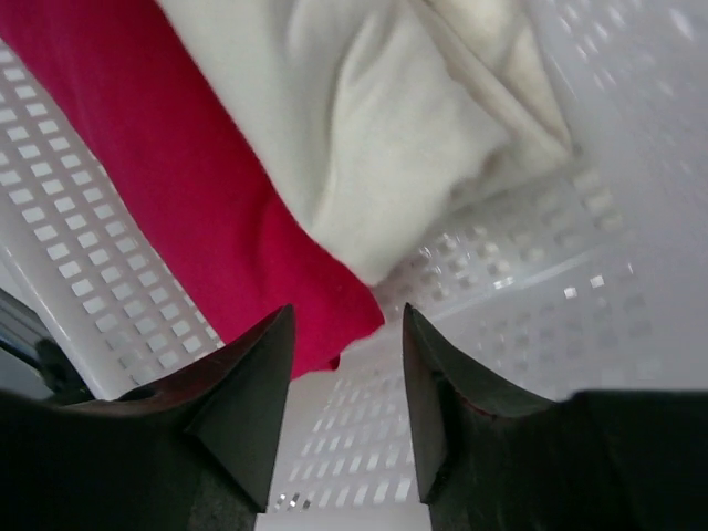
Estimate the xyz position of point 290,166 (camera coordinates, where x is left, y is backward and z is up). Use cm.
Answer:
(2.7, -15.9, 3.5)

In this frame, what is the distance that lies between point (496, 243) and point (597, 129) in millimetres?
60

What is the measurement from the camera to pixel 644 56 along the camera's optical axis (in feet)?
0.482

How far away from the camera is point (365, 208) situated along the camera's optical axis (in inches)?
6.21

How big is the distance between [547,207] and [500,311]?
5.4 cm

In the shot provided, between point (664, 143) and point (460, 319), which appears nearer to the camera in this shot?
point (664, 143)

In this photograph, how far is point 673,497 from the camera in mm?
29

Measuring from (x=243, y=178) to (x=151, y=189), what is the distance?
44 millimetres

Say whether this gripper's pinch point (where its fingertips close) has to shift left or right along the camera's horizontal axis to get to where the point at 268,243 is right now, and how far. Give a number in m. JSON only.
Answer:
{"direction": "left", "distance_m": 0.035}

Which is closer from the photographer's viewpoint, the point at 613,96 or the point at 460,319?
the point at 613,96

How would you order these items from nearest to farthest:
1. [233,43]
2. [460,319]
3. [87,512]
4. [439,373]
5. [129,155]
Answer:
[87,512] < [439,373] < [233,43] < [129,155] < [460,319]

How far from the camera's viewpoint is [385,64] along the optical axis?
134 millimetres

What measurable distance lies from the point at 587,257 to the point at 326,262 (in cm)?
10.8

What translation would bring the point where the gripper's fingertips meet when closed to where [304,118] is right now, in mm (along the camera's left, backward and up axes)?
(15, -1, 68)

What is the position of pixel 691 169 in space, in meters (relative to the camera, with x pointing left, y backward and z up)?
(-0.116, -0.151, 0.033)

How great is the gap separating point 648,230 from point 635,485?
0.540 feet

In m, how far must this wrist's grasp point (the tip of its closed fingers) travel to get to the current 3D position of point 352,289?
0.040

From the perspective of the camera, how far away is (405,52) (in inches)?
5.19

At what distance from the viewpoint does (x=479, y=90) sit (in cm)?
15.8

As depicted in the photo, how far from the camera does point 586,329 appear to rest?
0.188 metres

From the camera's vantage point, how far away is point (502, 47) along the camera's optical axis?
16.6cm

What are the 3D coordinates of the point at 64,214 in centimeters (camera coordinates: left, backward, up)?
(15.0, -21.5, 2.5)

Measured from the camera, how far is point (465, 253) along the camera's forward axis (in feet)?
0.670

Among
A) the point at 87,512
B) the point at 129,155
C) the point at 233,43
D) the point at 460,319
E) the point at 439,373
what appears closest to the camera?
the point at 87,512

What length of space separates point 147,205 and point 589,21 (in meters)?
0.191

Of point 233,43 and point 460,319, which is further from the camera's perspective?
point 460,319

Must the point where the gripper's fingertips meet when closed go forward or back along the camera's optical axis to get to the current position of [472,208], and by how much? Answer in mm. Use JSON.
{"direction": "forward", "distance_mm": 46}
